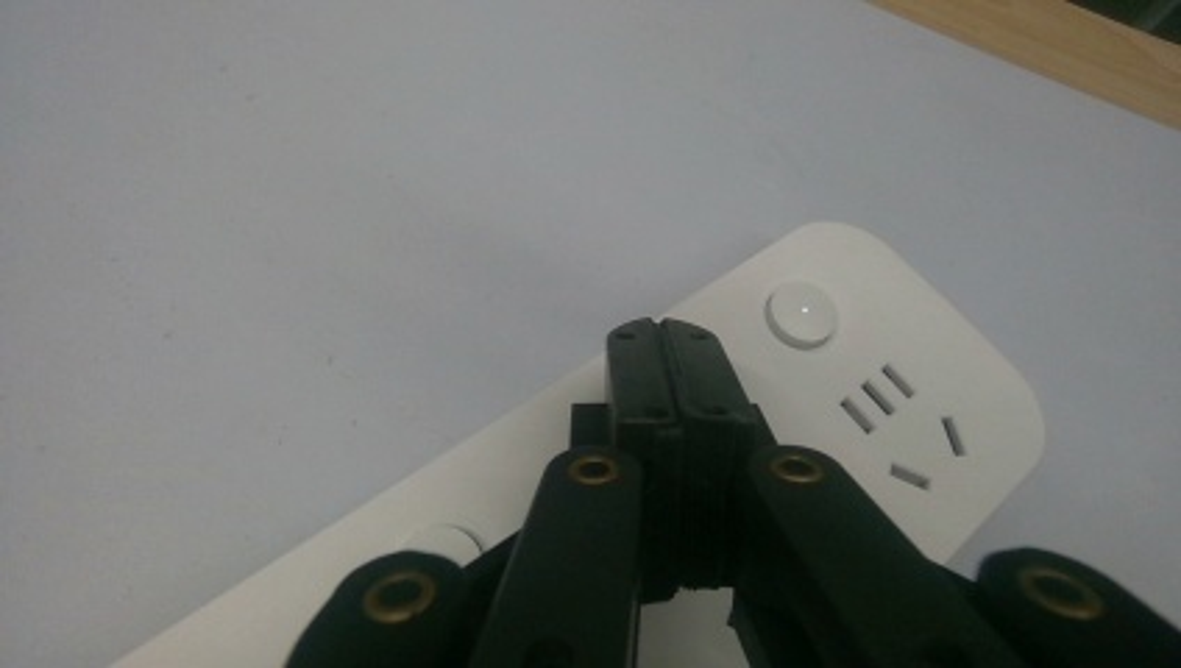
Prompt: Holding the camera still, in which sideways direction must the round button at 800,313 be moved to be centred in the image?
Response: left

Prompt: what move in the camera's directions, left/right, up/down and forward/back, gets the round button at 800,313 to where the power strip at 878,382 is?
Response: right: 0.015 m / down: 0.014 m / back: 0.003 m

